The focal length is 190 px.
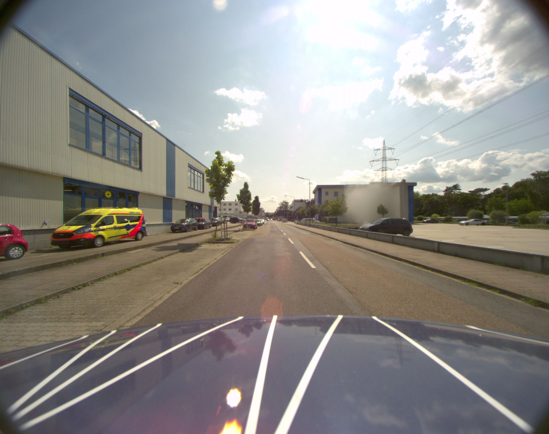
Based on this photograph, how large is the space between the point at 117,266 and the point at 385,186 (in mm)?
71600

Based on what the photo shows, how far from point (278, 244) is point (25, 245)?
11.4 m

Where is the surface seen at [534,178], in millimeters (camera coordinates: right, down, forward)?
(65749, -10245, 49032)

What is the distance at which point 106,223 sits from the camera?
11.8 meters

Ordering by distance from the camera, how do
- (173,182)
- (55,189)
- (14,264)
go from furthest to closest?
1. (173,182)
2. (55,189)
3. (14,264)

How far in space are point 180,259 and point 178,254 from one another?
91cm

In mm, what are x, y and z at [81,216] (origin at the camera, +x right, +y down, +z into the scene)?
(-11481, -138, 11413)

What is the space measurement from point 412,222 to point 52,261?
75031 millimetres

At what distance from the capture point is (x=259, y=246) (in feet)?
37.6

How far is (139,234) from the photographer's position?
1407 centimetres

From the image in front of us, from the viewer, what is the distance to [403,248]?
9790 mm

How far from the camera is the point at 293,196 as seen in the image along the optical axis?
62714mm

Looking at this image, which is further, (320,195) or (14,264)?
(320,195)

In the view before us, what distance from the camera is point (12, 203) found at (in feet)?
30.1

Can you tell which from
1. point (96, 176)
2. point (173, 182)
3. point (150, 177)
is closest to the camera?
point (96, 176)

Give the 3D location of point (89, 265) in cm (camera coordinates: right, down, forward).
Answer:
(-622, 154, 644)

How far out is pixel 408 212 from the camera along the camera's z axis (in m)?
61.4

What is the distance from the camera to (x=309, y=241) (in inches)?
536

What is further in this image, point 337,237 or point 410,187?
point 410,187

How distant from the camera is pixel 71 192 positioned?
17.3 meters

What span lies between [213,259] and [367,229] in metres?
12.6

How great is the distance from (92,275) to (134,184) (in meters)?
13.9

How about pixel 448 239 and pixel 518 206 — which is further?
pixel 518 206
